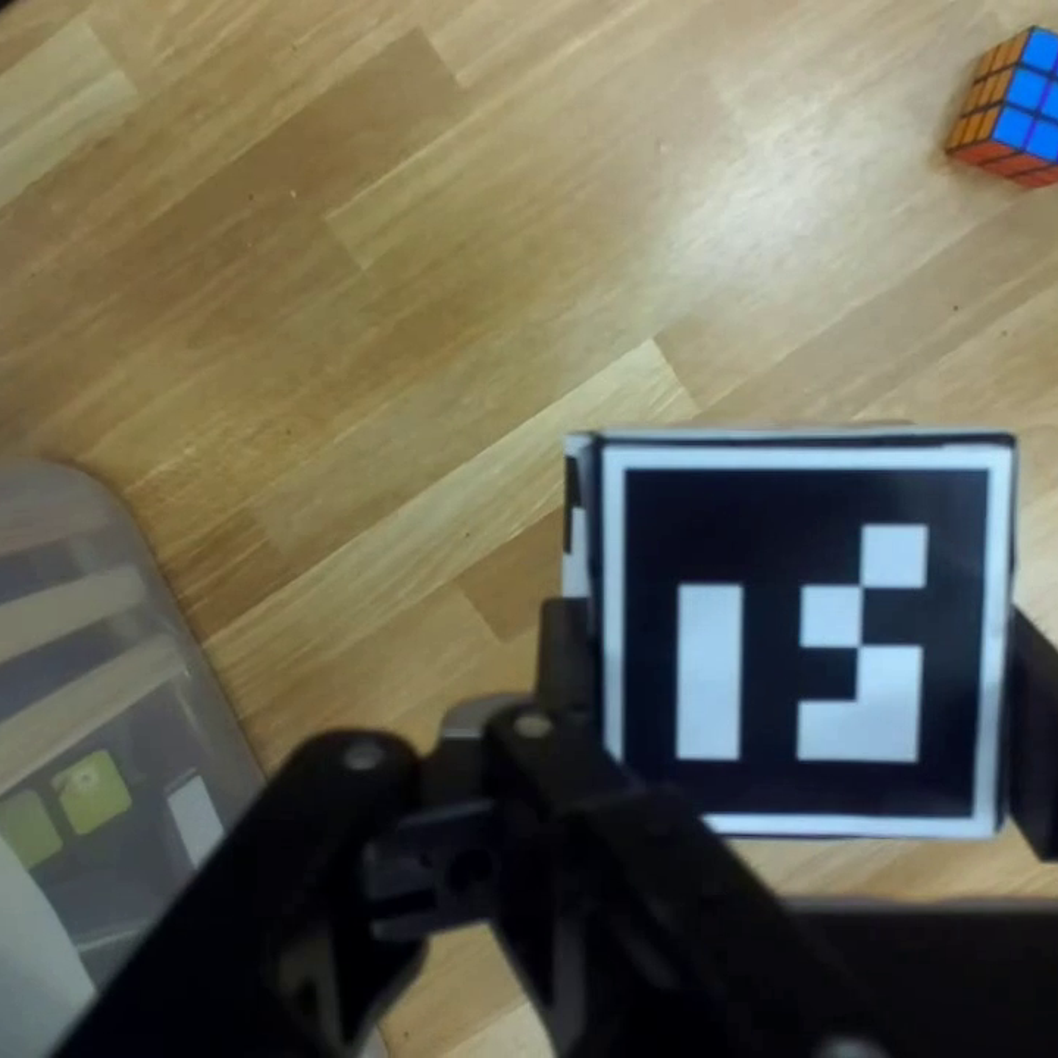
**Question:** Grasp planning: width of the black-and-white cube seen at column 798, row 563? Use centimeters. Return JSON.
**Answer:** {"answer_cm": 6}

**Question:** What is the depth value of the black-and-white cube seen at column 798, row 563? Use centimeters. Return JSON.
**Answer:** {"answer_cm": 14}

